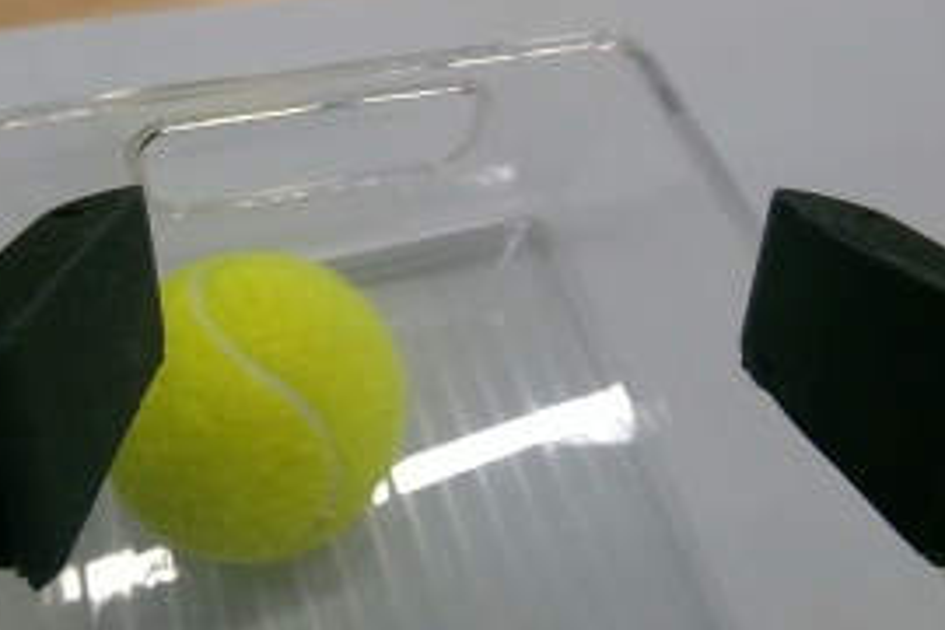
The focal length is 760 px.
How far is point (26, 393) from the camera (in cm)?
7.1
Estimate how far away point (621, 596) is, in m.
0.190
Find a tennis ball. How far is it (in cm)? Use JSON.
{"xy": [264, 432], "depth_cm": 15.1}
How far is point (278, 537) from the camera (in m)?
0.158
